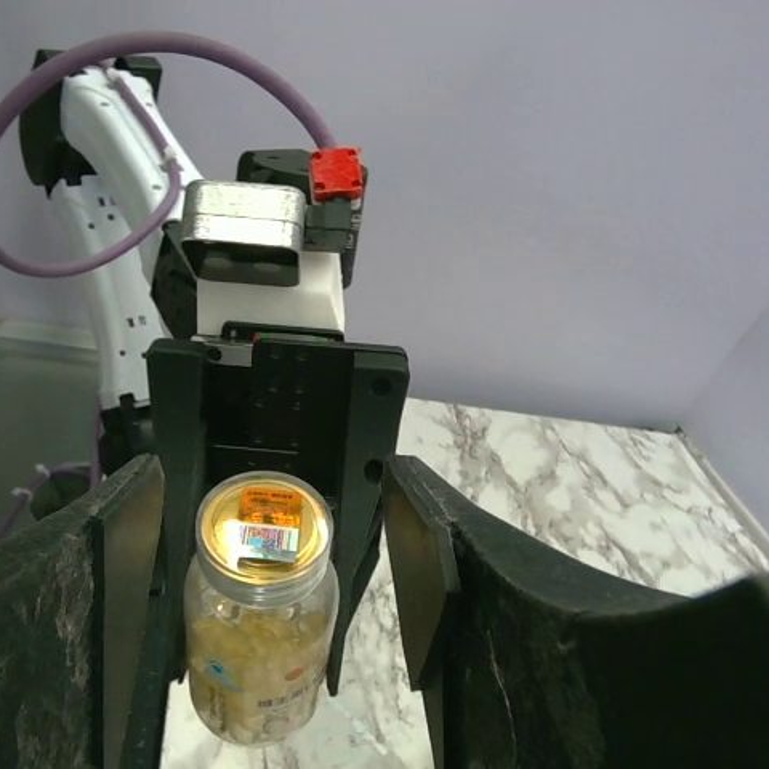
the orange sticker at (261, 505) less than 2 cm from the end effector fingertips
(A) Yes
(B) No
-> (B) No
